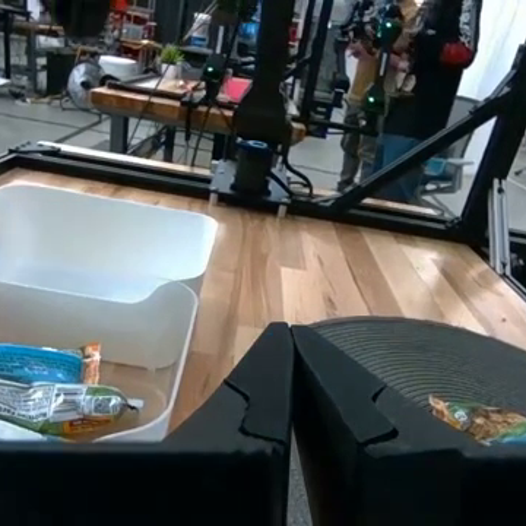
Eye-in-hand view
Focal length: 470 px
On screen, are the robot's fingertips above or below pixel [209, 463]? above
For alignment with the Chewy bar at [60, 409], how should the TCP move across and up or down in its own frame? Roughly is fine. 118 mm to the left; 108 mm down
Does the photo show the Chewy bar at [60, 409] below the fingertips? yes
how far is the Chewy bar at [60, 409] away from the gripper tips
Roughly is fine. 202 mm
